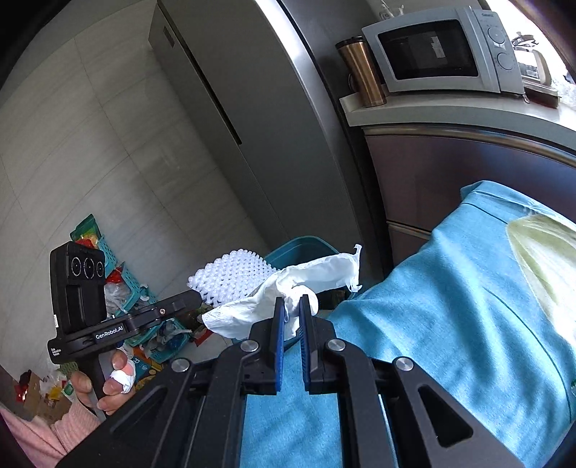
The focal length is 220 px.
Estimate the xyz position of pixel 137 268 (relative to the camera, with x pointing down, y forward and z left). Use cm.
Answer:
(11.4, 113.5, 94.4)

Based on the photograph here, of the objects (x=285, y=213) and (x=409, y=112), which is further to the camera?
(x=285, y=213)

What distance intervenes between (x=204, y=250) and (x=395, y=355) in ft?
4.592

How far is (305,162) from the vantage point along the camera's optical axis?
64.9 cm

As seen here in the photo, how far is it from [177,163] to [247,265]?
1192 millimetres

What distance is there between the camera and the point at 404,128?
0.413 metres

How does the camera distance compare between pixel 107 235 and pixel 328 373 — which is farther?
pixel 107 235

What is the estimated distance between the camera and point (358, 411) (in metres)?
0.047

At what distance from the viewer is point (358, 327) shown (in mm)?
174

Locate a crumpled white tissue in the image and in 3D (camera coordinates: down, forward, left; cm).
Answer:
(298, 284), at (2.2, 13.8, -0.5)

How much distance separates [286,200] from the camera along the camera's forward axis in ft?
3.020

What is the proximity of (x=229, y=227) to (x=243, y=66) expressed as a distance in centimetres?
106.3

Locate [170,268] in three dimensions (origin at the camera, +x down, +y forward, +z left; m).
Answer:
(0.118, 1.272, 0.767)

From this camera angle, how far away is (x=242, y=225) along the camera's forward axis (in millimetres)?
1481

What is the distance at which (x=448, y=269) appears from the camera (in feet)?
0.530

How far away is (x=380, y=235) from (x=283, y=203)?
0.436m

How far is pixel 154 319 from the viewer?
15.7cm

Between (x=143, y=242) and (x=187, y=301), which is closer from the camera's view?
(x=187, y=301)
